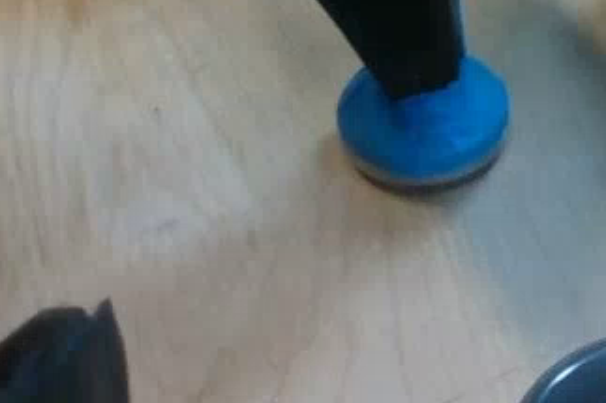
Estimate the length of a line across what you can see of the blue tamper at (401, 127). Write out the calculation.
Actual size ≈ 4.9 cm
Edges: (340, 136), (509, 112)
Apparent size = √((509 - 340)² + (136 - 112)²) = 171 px
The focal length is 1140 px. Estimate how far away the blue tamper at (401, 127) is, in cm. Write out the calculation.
Distance from the camera = focal length · actual size / apparent size = 1140 · 4.9 / 171 = 32.7 cm
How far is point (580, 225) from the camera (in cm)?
31.4
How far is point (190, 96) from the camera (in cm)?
36.5
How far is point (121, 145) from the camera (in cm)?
35.1
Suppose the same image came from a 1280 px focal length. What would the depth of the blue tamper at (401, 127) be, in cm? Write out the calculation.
Distance from the camera = focal length · actual size / apparent size = 1280 · 4.9 / 171 = 36.7 cm
